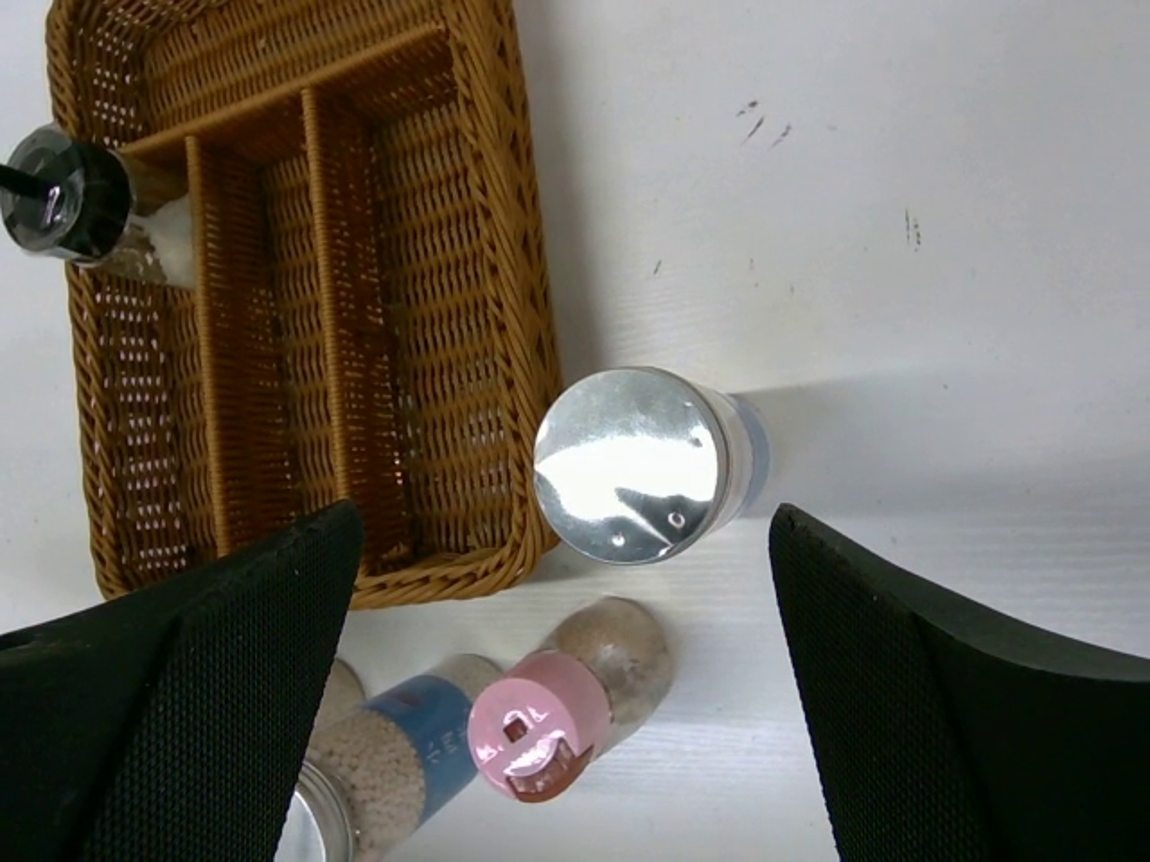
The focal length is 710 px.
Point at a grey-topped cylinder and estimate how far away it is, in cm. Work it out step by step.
Location: (633, 464)
Edges: (650, 369), (650, 562)
Span in pixels = 562 - 369 = 193 px
Actual span ≈ 5.5 cm
Distance = focal length × actual span / span in pixels = 710 × 5.5 / 193 = 20.2 cm
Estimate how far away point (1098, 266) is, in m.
0.287
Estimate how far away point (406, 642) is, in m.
0.403
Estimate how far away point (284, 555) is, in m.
0.114
